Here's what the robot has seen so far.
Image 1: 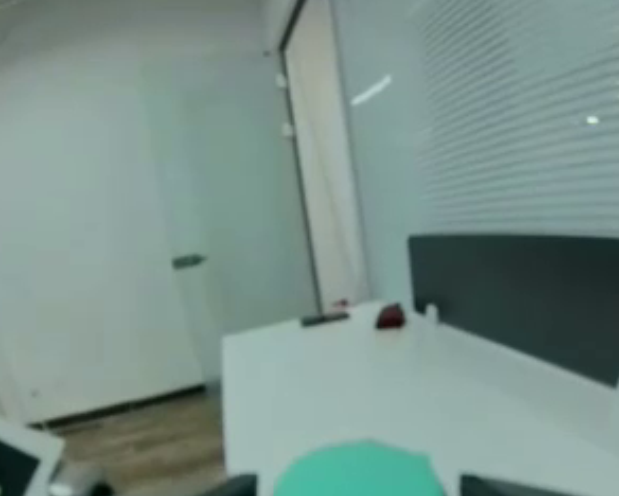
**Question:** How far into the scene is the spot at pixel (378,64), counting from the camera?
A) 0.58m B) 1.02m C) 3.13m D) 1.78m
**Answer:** B

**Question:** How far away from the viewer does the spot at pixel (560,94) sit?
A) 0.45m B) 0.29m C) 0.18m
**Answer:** A

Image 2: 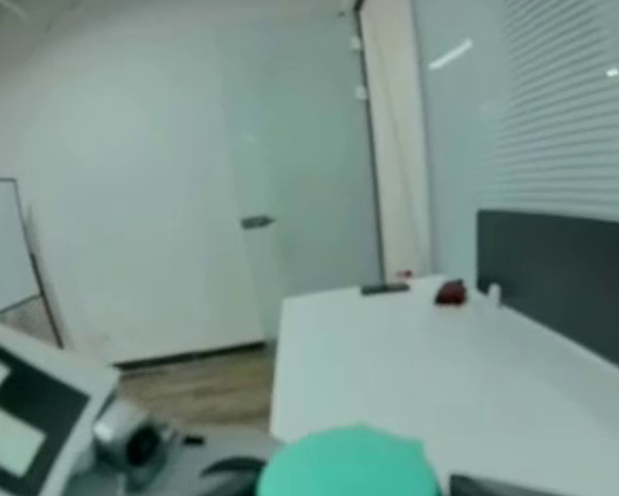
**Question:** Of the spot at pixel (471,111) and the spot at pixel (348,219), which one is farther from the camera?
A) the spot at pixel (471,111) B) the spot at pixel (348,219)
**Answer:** B

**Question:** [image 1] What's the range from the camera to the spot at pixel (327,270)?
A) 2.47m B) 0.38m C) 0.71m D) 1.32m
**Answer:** A

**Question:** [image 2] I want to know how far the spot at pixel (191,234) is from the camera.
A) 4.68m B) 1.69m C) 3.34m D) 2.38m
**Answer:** D

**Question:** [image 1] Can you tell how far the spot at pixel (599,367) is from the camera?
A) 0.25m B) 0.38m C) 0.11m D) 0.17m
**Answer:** B

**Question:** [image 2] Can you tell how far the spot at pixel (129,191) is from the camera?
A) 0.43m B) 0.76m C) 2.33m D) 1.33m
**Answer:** C

